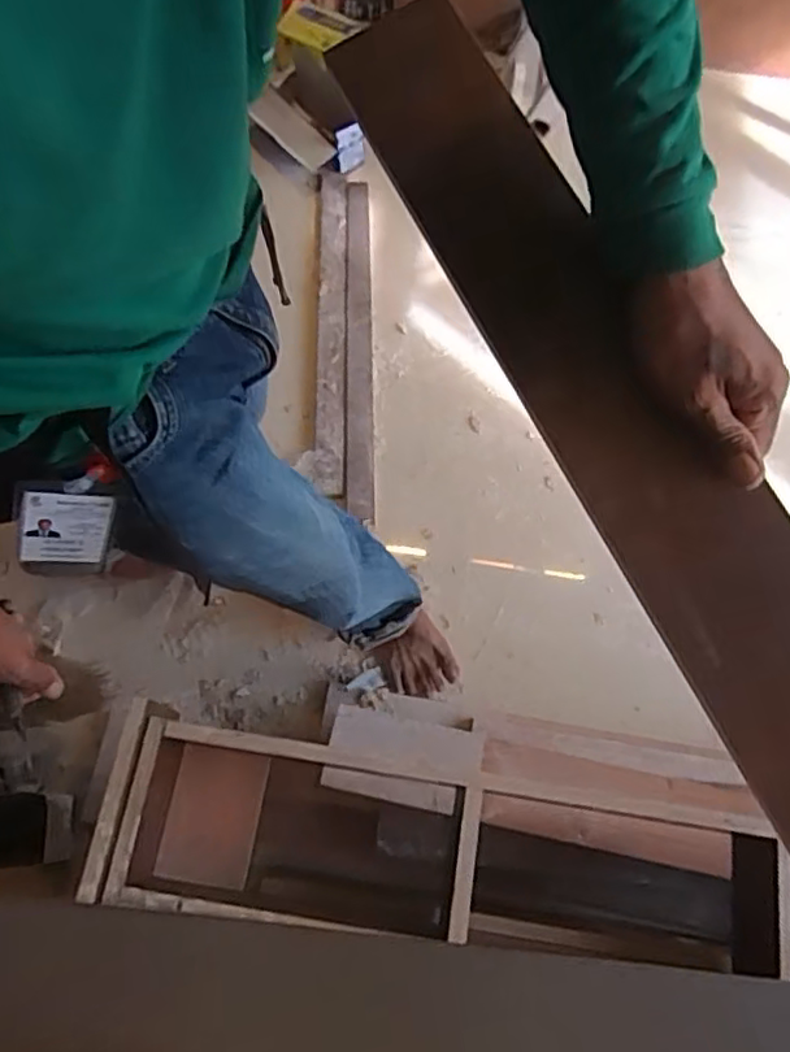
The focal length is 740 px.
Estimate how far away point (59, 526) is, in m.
0.54
